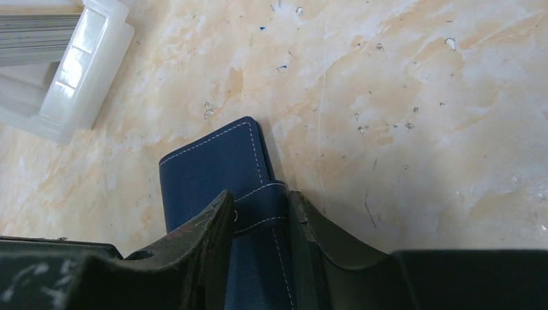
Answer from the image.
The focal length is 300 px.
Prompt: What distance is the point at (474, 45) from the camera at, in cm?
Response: 12.5 cm from the camera.

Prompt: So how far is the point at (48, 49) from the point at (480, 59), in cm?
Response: My estimate is 35.5 cm.

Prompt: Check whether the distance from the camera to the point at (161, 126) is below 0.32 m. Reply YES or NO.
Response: YES

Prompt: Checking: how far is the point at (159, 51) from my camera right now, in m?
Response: The camera is 0.240 m from the point at (159, 51).

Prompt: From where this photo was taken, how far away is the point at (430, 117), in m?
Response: Approximately 0.129 m.

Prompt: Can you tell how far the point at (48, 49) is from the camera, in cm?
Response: Maybe 29.1 cm.

